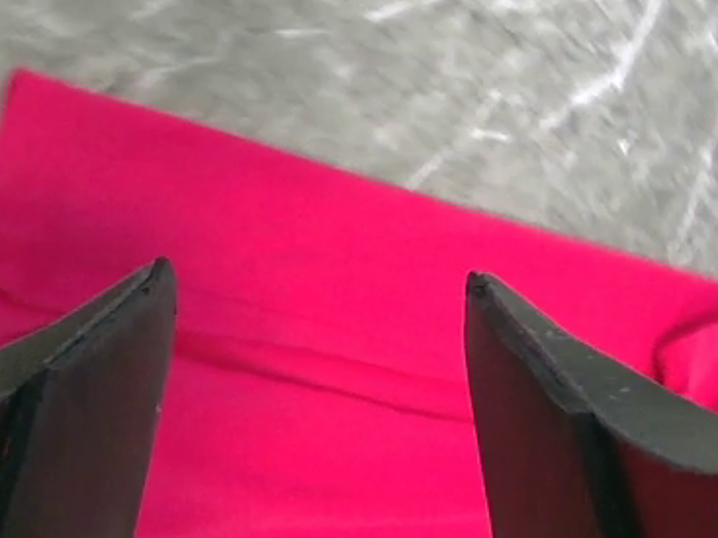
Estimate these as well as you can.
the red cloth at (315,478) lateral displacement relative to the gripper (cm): left by 1
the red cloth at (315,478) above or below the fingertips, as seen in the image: below
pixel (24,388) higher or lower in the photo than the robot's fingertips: lower
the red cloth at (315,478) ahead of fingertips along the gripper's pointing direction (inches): 2
